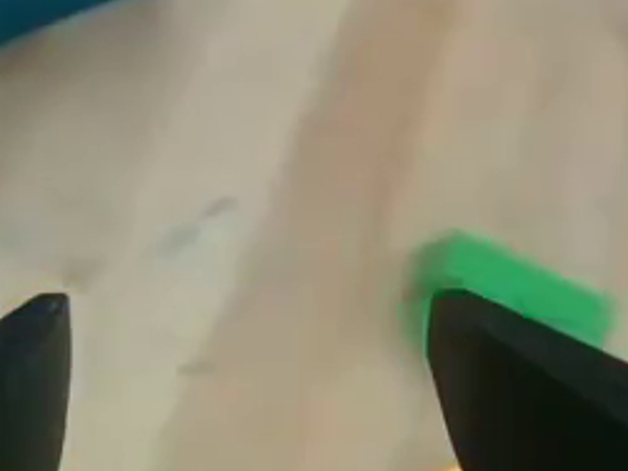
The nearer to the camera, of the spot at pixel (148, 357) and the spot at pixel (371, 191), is the spot at pixel (148, 357).
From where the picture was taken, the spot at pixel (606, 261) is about 14.2 inches away.
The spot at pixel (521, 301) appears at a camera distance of 12.0 inches.
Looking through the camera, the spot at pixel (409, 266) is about 12.9 inches away.
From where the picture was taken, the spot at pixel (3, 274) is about 10.6 inches away.
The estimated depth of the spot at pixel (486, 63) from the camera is 14.8 inches.
